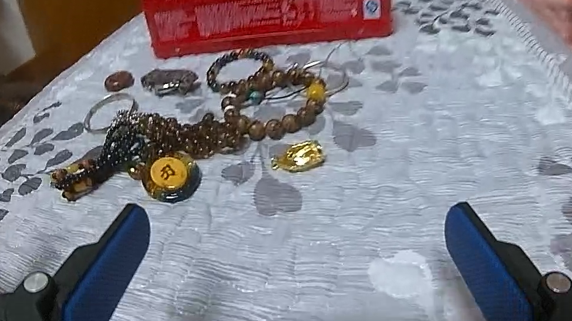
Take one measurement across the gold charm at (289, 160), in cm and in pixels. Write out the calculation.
True size ≈ 3.0 cm
Opposite edges: (271, 166), (322, 150)
Size in pixels = √((322 − 271)² + (166 − 150)²) = 53 px
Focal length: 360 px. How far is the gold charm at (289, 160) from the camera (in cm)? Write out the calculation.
Distance from the camera = focal length × true size ÷ size in pixels = 360 × 3.0 ÷ 53 = 20.4 cm
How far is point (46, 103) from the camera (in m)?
0.301
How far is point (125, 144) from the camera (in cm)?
21.7
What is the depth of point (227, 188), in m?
0.190
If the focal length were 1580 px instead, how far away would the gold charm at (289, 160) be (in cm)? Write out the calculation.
Distance from the camera = focal length × true size ÷ size in pixels = 1580 × 3.0 ÷ 53 = 89.4 cm
